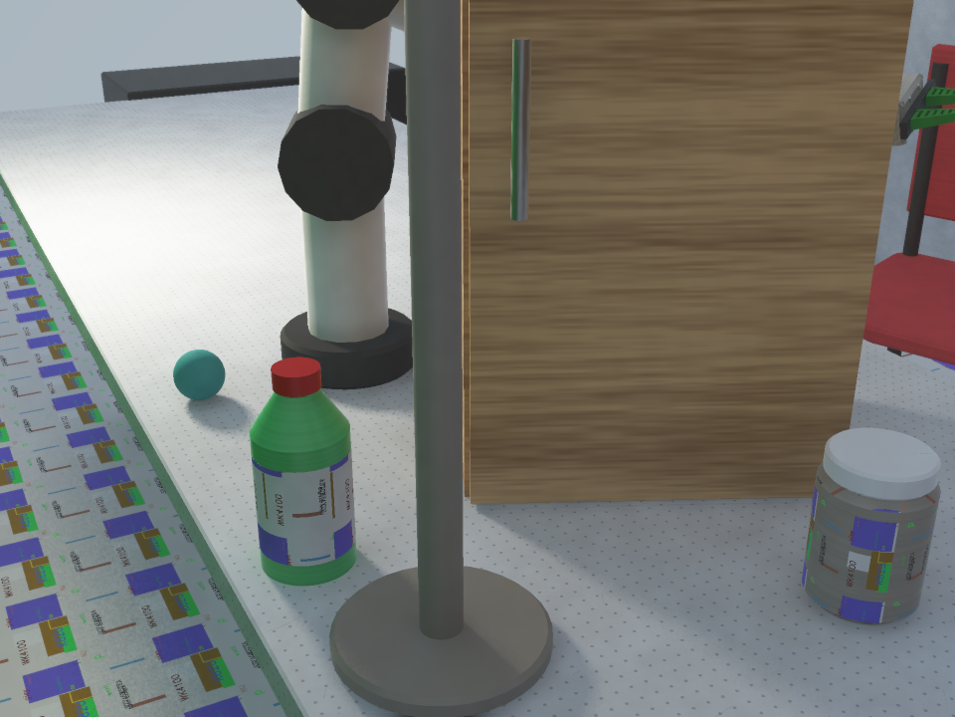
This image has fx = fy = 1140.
Quick check: how far is the jar seen at column 871, row 525 from the bottle seen at column 302, row 479?
33.4 cm.

How far from the camera would you say the bottle seen at column 302, row 479 is?
68.8 cm.

Would you say the spot at column 355, row 411 is behind the jar seen at column 871, row 525, depth-wise, from the camera's view? (yes/no)
Yes.

The ball seen at column 199, row 374 is how far from the camera?
93.8 cm.

